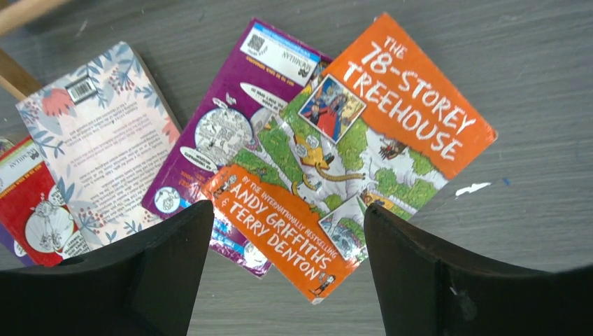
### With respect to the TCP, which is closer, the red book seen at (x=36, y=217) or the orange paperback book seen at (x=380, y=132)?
the orange paperback book

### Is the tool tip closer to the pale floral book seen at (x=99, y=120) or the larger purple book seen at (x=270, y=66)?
the larger purple book

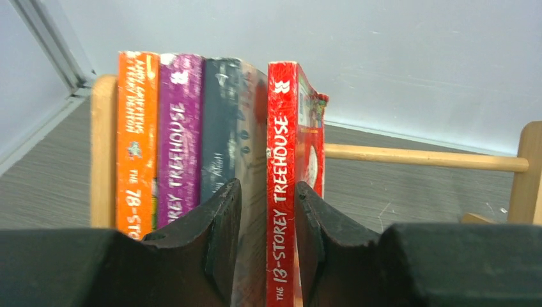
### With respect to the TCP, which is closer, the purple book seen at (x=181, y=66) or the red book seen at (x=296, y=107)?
the red book

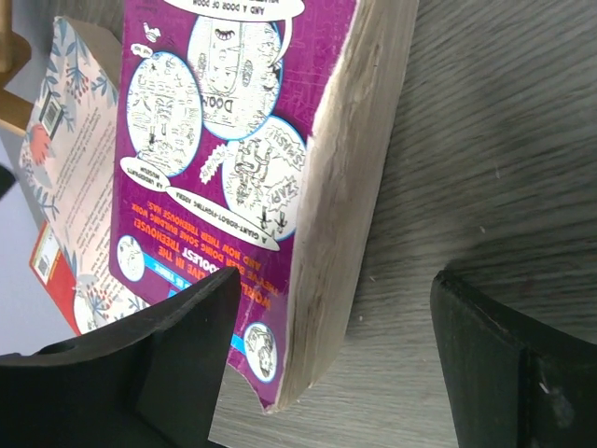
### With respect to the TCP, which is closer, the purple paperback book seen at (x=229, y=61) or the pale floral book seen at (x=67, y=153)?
the purple paperback book

